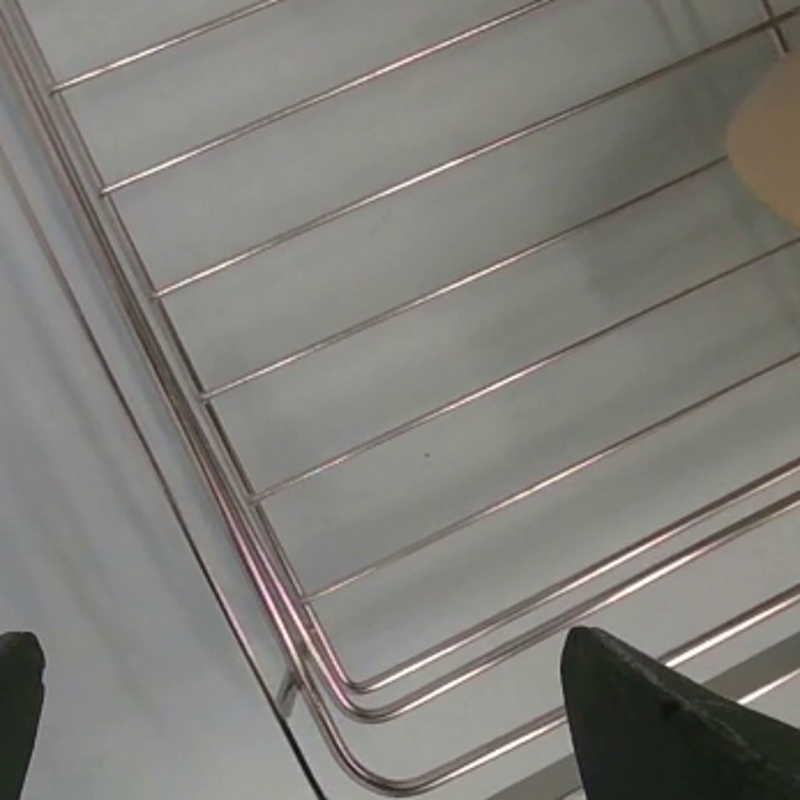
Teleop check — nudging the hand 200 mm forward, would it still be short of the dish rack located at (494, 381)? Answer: No.
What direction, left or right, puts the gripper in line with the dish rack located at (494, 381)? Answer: My answer: right.
